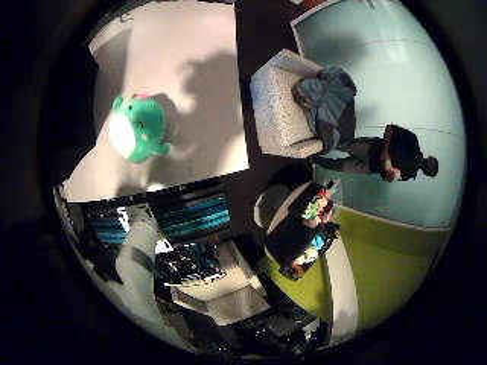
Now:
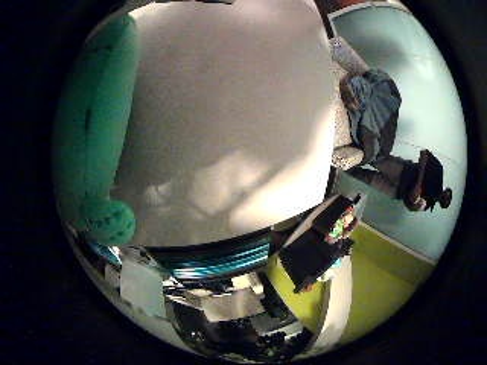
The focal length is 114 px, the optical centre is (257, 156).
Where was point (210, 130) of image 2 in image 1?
[182, 134]
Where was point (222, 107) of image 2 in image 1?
[185, 126]
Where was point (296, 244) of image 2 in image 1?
[277, 231]
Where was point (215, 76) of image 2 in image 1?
[182, 117]
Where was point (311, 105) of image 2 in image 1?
[222, 118]
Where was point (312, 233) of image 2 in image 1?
[291, 220]
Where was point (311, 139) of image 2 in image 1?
[225, 133]
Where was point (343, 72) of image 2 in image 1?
[293, 78]
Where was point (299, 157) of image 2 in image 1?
[219, 141]
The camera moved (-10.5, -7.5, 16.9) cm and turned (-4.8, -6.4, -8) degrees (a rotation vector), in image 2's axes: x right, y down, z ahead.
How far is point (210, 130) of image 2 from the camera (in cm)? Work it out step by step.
Same point in image 1: (182, 134)
Lens distortion: too large to triangulate
Depth by eye ≈ 8.2 cm
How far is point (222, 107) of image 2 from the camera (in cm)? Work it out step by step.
Same point in image 1: (185, 126)
Lens distortion: too large to triangulate
Depth by eye ≈ 8.2 cm
